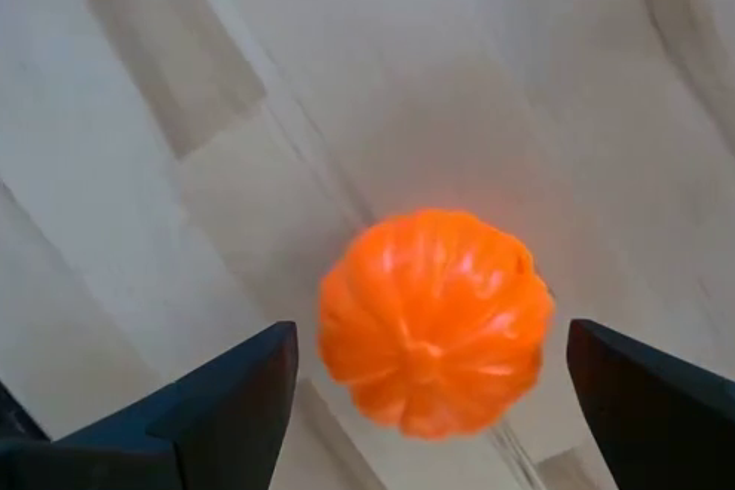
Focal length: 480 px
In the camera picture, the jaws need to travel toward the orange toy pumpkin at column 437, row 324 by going up.
